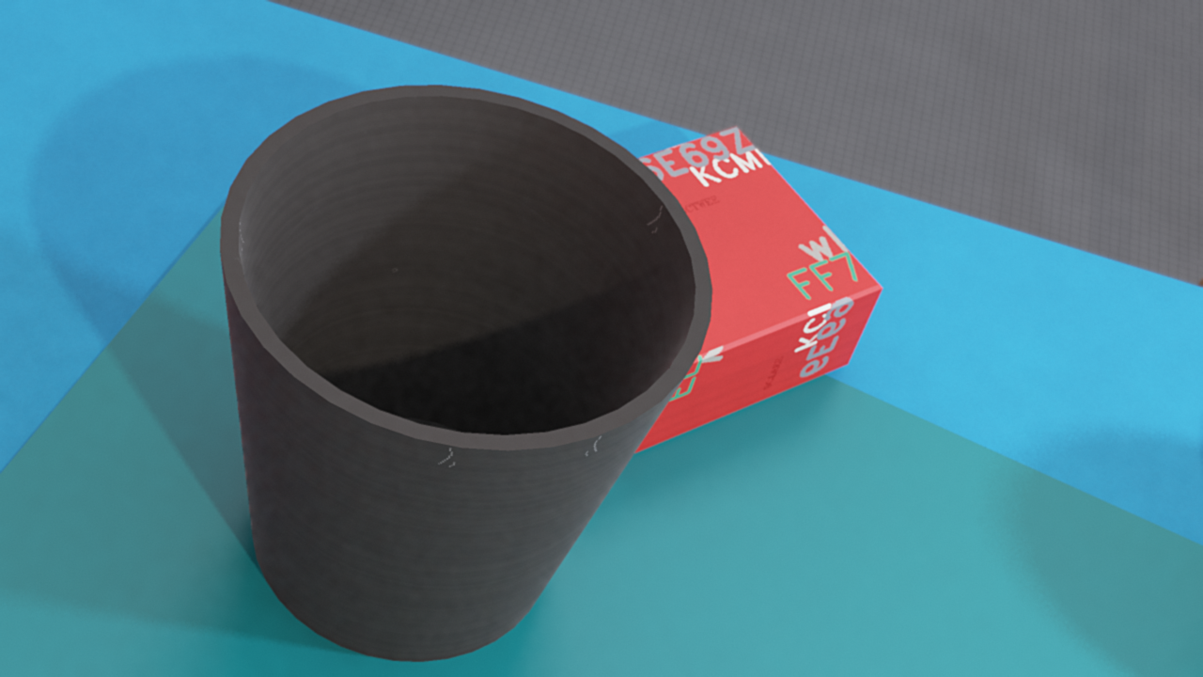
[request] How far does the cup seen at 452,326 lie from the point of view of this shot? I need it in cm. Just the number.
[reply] 40.6
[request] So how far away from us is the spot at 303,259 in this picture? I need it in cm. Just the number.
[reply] 37.8
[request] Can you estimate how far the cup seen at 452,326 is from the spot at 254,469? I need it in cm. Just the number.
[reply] 5.8
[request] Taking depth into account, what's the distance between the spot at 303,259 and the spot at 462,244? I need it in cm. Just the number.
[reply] 3.2
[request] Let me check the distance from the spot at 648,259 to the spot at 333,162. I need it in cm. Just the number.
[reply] 5.8
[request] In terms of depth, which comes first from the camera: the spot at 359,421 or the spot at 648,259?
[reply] spot at 359,421
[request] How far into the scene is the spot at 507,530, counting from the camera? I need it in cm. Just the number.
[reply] 34.7
